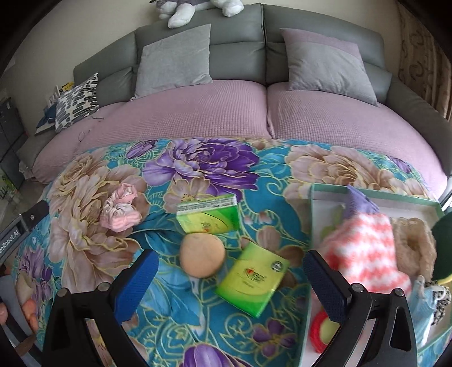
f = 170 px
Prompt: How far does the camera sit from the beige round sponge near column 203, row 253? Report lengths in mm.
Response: 168 mm

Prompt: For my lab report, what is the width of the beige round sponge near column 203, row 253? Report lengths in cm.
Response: 4.8 cm

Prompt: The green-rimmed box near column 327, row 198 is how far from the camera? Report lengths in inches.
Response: 8.0 in

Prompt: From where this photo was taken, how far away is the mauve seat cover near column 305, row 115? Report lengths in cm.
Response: 38.7 cm

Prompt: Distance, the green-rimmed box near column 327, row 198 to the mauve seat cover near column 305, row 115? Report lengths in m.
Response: 0.293 m

